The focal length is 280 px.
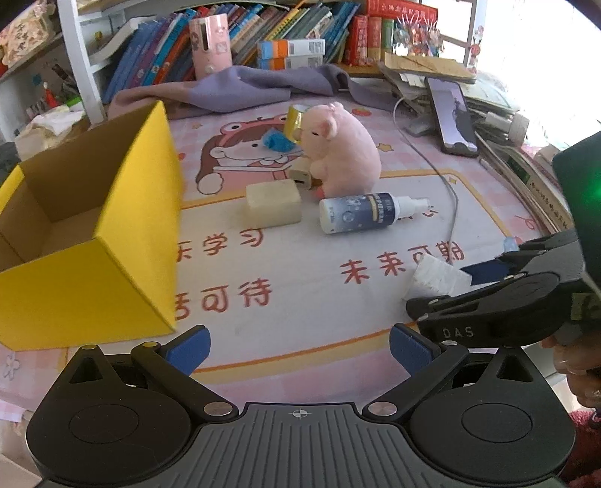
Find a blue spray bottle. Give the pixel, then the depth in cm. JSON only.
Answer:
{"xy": [360, 211], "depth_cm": 25.1}

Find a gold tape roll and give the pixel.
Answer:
(295, 118)

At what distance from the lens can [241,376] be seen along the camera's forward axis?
0.189 meters

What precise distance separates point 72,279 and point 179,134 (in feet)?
1.240

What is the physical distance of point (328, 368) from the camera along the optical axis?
193mm

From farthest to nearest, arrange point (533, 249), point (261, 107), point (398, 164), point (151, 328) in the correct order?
point (261, 107), point (398, 164), point (151, 328), point (533, 249)

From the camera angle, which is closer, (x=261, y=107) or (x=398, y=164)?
(x=398, y=164)

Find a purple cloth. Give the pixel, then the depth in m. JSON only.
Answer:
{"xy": [244, 89], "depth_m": 0.443}

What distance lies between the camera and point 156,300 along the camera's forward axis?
18.3cm

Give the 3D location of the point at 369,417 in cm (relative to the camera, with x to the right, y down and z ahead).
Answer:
(1.6, 3.7, 5.8)

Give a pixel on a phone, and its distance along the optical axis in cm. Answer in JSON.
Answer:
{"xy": [455, 116], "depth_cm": 37.8}

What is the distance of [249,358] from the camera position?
198 millimetres

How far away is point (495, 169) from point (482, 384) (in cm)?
43.6

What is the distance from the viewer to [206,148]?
0.385 meters

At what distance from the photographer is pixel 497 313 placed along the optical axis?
0.101 metres

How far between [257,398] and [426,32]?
0.791m

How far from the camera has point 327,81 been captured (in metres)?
0.485

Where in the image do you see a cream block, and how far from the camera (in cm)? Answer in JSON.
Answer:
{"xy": [274, 202], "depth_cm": 26.3}

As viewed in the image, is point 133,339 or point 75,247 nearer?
point 75,247

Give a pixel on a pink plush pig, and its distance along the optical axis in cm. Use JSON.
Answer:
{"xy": [338, 146], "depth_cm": 24.8}

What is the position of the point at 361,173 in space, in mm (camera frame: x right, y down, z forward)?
(58, -85, 263)

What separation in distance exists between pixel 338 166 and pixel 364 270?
10.3 cm

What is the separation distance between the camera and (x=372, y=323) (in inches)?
8.44
